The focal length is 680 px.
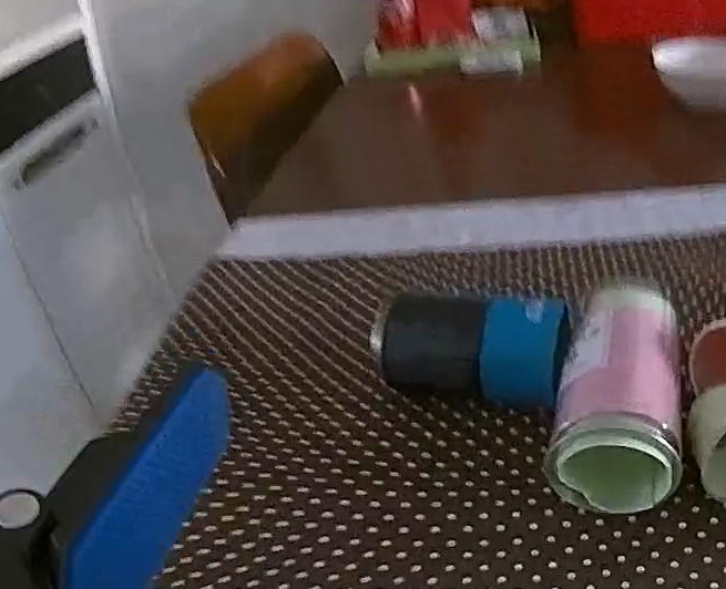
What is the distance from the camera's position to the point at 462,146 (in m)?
0.805

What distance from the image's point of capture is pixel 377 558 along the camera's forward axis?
0.358m

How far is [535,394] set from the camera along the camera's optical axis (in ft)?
1.320

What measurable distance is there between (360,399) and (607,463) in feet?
0.617

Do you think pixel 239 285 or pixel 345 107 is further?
pixel 345 107

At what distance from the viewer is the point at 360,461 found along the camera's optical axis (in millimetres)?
420

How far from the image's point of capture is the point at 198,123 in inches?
35.03

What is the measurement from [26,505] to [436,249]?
55.2 centimetres

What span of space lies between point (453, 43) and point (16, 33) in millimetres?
1170

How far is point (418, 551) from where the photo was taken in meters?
0.356

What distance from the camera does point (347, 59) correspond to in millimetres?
1434

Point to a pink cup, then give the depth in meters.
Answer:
(621, 398), 0.330 meters

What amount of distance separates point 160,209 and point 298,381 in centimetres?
138.6

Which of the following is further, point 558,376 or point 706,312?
point 706,312

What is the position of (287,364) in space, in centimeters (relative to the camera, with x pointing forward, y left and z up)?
(51.4, 5.8, -5.4)

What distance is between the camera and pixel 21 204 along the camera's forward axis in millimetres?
1306

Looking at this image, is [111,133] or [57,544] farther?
[111,133]

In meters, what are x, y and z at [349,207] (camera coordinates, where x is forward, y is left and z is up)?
(0.717, 0.014, 0.091)

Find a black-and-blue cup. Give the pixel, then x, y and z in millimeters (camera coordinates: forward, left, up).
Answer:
(471,348), at (407, -64, -33)
